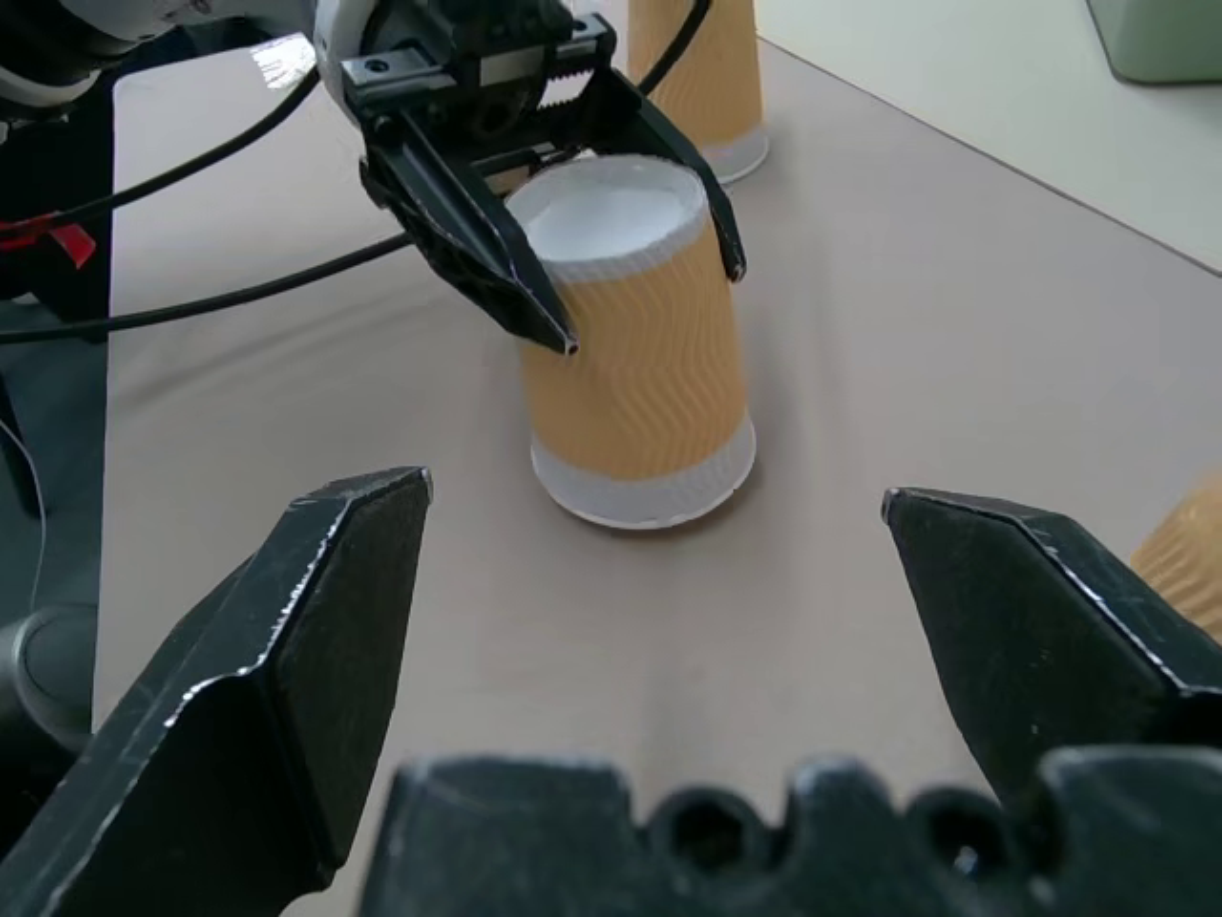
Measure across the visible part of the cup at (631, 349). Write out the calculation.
Physical size: about 10.6 cm
Edges: (607, 158), (654, 527)
Apparent size = sqrt((654 - 607)^2 + (527 - 158)^2) = 372 px
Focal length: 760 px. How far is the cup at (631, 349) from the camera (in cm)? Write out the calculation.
Depth = focal length * physical size / apparent size = 760 * 10.6 / 372 = 21.7 cm
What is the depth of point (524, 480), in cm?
25.3
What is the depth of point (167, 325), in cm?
34.7
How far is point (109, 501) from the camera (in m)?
0.273
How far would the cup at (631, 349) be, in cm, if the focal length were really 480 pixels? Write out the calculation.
Depth = focal length * physical size / apparent size = 480 * 10.6 / 372 = 13.7 cm
